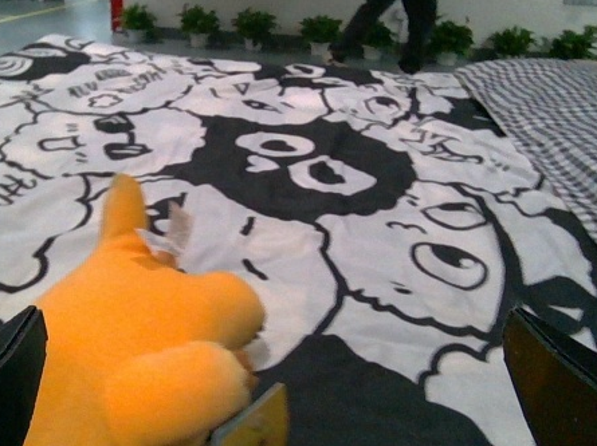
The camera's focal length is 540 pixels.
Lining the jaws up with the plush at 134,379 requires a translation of 5.2 cm to the left and 13.0 cm down.
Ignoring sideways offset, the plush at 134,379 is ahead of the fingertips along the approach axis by 10.6 cm.
